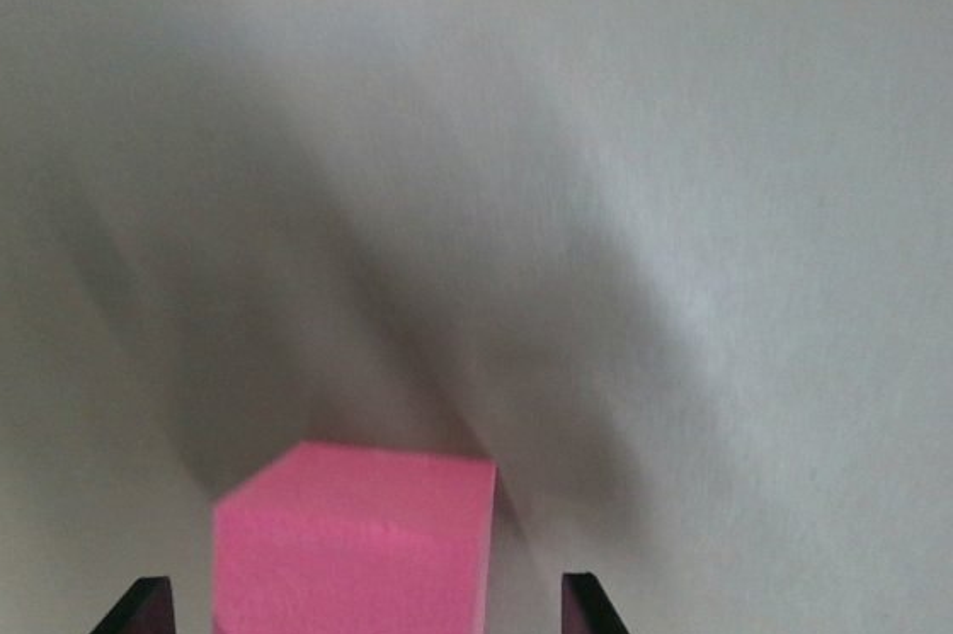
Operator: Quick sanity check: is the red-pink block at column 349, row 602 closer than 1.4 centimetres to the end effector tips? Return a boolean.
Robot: False
